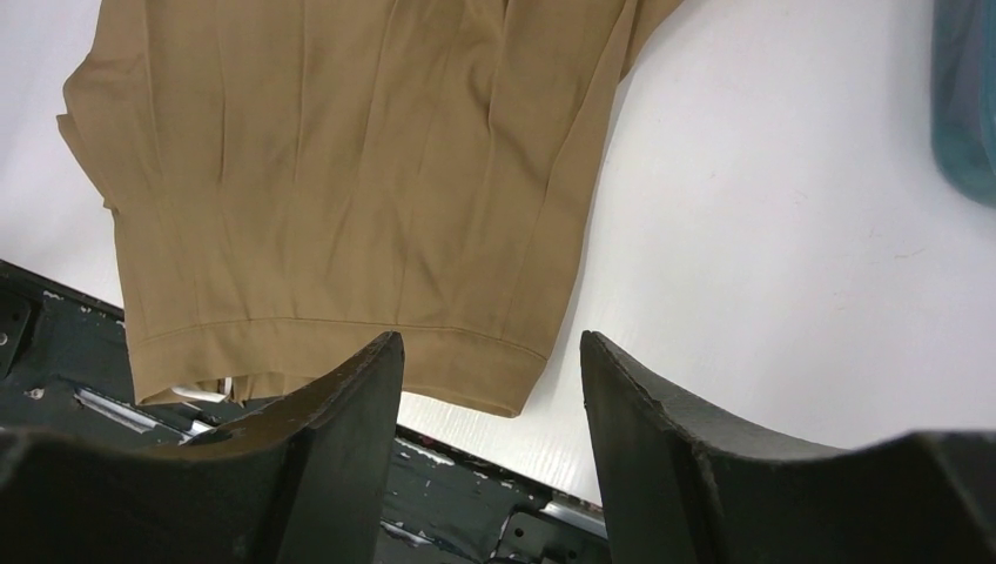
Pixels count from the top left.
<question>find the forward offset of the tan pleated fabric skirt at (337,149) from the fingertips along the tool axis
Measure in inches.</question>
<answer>8.8 inches</answer>
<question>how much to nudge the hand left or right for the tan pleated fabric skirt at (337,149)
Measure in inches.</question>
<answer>left by 4.4 inches</answer>
